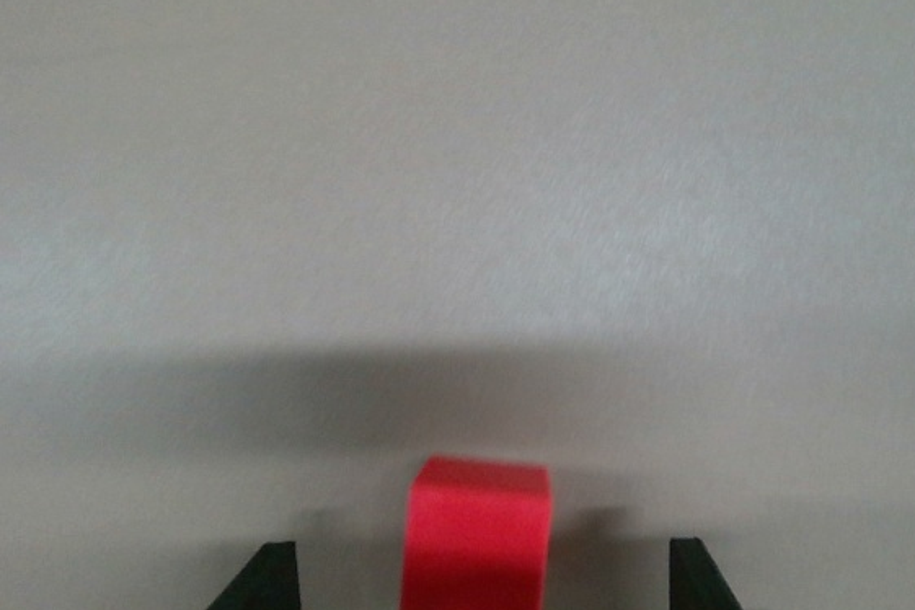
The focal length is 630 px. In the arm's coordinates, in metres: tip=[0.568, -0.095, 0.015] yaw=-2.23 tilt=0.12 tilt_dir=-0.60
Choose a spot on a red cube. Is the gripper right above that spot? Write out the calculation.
Red cube: pixel (477, 545)
Spot straight below the gripper: (484, 552)
Offset right in the image ≈ -0.001 m
Offset up in the image ≈ 0.007 m
Image right, in the arm's axes = (cos(yaw), sin(yaw)) = (cos(-2.23), sin(-2.23)) = (-0.612, -0.790)
Image up, in the arm's axes = (-sin(yaw), cos(yaw)) = (0.790, -0.612)
Move = offset right · image right + offset up · image up = -0.001 · (-0.612, -0.790) + 0.007 · (0.790, -0.612) = (0.006, -0.003) m
New position = tip + move = (0.568, -0.095) + (0.006, -0.003) = (0.574, -0.098) m
Distance to move = √(0.006² + (-0.003)²) = 0.007 m
Lined up (within 0.02 m)? 0.007 < 0.02, so yes
